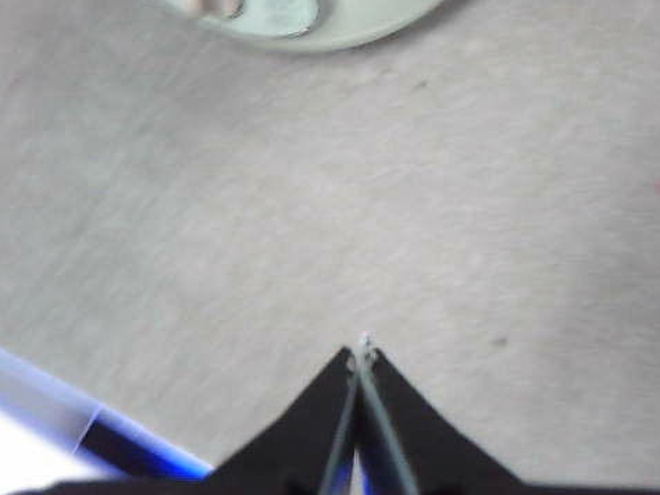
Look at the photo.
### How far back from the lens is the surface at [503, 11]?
39.5 centimeters

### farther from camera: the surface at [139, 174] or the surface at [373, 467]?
the surface at [139, 174]

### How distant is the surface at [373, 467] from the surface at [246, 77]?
33.6 centimeters

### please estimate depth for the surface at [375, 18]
35.0 centimeters

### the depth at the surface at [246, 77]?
40.2 centimeters

